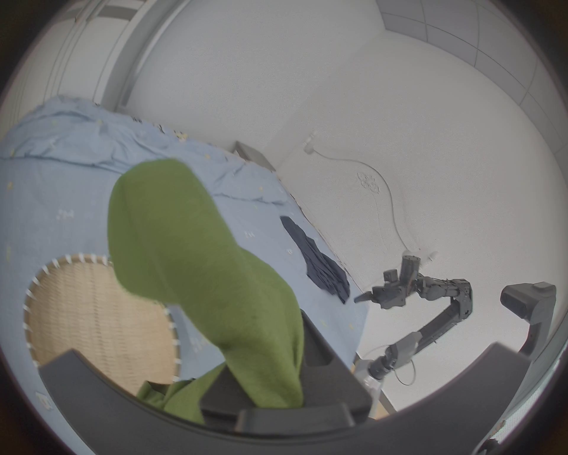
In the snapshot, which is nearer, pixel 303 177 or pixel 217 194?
pixel 217 194

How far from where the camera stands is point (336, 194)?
118.1 centimetres

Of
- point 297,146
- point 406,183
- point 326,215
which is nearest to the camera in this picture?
point 406,183

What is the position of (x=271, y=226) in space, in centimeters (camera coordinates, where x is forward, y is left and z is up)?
(78.8, 6.4, 0.7)

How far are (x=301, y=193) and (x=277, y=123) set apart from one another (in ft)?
3.148

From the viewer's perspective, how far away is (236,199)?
0.730 m

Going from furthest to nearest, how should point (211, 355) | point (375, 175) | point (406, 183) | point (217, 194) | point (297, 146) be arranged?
point (297, 146) → point (375, 175) → point (406, 183) → point (217, 194) → point (211, 355)

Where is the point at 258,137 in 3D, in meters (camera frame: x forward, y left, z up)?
(1.610, 0.302, 1.051)

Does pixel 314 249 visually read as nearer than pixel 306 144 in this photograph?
Yes

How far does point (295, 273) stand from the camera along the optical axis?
0.655 meters

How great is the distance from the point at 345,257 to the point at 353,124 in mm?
1127

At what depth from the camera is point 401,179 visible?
0.898 metres

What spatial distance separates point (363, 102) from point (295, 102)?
30.19 inches

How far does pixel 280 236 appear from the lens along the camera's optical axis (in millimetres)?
779

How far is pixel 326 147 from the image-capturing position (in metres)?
1.247

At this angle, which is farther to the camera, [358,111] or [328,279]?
[358,111]

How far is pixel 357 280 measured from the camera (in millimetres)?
1052

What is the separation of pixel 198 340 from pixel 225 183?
62.2cm

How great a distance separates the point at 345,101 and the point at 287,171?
0.905m

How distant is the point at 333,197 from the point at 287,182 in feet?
1.626

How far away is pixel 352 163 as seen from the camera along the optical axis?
110.8 centimetres

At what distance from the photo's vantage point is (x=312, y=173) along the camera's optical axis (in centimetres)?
131.3

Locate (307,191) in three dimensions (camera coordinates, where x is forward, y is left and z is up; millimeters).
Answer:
(1336, -211, 322)
